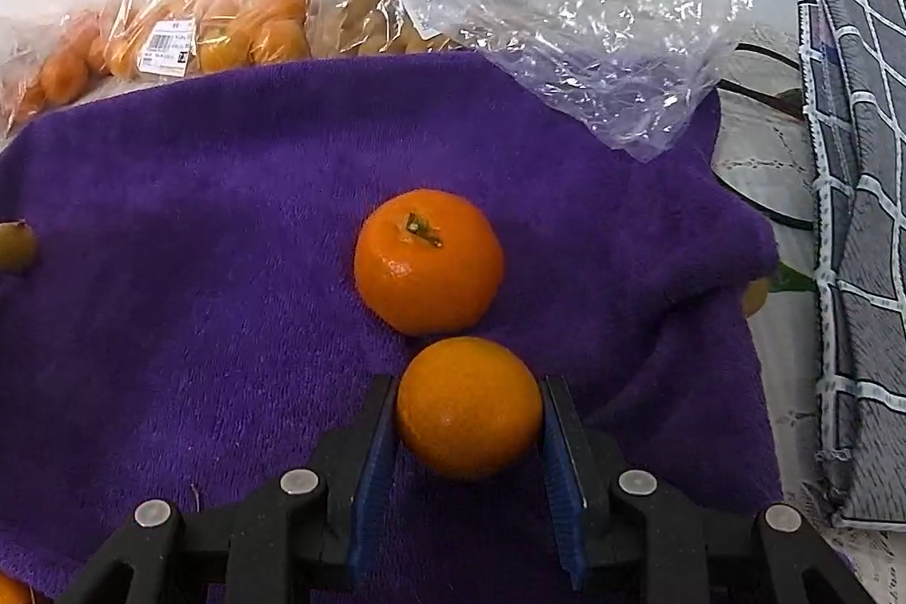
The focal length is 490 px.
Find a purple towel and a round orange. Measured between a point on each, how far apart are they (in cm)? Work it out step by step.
Purple towel: at (185, 335), depth ≈ 14.8 cm
Round orange: at (429, 256), depth ≈ 12.6 cm
Gap in the image plane ≈ 9.1 cm
Depth gap = 14.8 − 12.6 = 2.2 cm
Straight-line distance = √(gap in the image plane² + depth gap²) = √(9.1² + 2.2²) = 9.4 cm
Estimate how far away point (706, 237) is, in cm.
12.3
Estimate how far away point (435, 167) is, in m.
0.190
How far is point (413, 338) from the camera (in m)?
0.140
